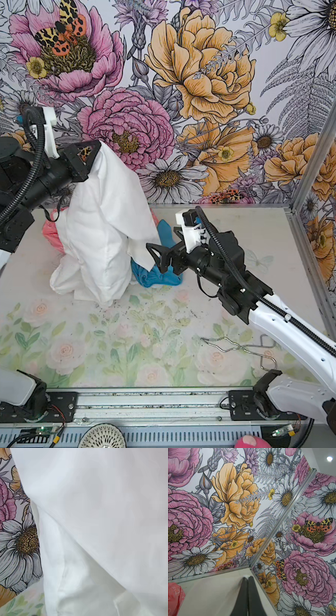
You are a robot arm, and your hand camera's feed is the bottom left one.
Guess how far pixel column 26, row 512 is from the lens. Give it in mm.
Around 698 millimetres
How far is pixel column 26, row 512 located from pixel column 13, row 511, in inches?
Around 1.6 inches
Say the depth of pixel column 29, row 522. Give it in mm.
Around 715 millimetres
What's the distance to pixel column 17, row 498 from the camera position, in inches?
Around 26.5 inches
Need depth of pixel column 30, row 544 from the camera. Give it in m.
Around 0.740 metres
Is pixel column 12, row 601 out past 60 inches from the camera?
No
